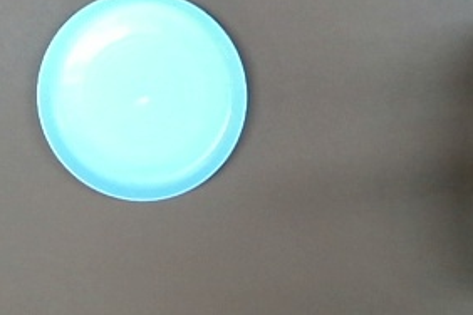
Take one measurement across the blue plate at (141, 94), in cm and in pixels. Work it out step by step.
Actual span ≈ 18.5 cm
Edges: (37, 96), (245, 96)
Span in pixels = 245 - 37 = 208 px
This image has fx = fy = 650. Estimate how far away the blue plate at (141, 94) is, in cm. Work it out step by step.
Distance from the camera = focal length · actual span / span in pixels = 650 · 18.5 / 208 = 57.8 cm
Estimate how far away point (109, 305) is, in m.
0.618
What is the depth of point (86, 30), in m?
0.574
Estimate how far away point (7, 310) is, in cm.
62.2
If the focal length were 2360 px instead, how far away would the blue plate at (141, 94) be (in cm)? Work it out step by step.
Distance from the camera = focal length · actual span / span in pixels = 2360 · 18.5 / 208 = 209.9 cm
